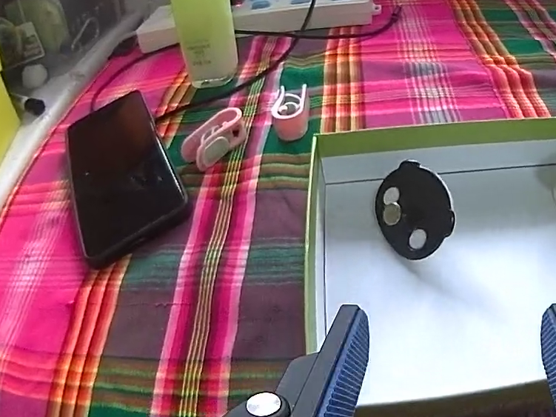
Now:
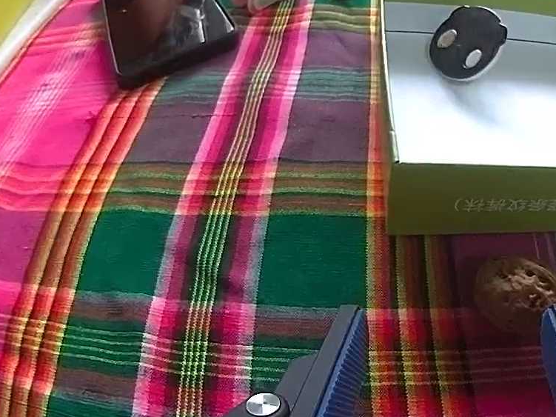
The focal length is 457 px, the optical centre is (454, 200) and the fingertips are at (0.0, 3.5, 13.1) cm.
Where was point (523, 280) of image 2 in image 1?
out of view
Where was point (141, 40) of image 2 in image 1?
[103, 215]
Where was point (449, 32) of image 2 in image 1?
[392, 194]
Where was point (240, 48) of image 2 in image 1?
[193, 218]
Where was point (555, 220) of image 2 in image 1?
[489, 416]
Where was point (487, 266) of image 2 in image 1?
out of view
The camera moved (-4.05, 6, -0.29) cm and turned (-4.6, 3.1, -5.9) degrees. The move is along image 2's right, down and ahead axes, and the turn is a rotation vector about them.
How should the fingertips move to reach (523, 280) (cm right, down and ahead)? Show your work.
Same point in image 1: out of view, so can't triangulate
Depth by eye ≈ 13.2 cm
Right of the camera = (x - centre x) · depth / focal length = (523 - 454) · 13.2 / 457 = 2.0 cm
Down from the camera = (y - centre y) · depth / focal length = (280 - 200) · 13.2 / 457 = 2.3 cm
From the fingertips = (right, down, depth) - fingertips = (2.0, 2.3, 13.2) - (0.0, 3.5, 13.1) = (2.0, -1.2, 0.1) cm
Between the fingers? maybe
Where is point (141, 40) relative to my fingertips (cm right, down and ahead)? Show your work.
Same point in image 1: (103, 215)
Lens distortion: too large to triangulate
Depth by eye ≈ 20.1 cm
Right of the camera ≈ -17.5 cm
Down from the camera ≈ -9.0 cm
From the fingertips = (right, down, depth) - fingertips = (-17.5, -9.0, 20.1) - (0.0, 3.5, 13.1) = (-17.5, -12.5, 7.0) cm
Between the fingers? no
